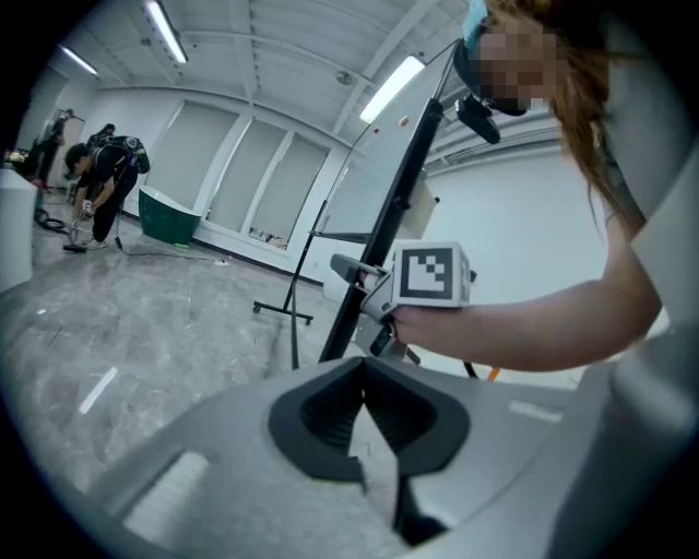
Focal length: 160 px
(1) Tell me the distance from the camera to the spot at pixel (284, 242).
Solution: 2.68 m.
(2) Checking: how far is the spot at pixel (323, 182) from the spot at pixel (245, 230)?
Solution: 1.58 m.
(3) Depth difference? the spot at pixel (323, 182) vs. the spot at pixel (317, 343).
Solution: 1.42 m.
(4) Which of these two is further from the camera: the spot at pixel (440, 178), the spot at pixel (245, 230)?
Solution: The spot at pixel (245, 230).
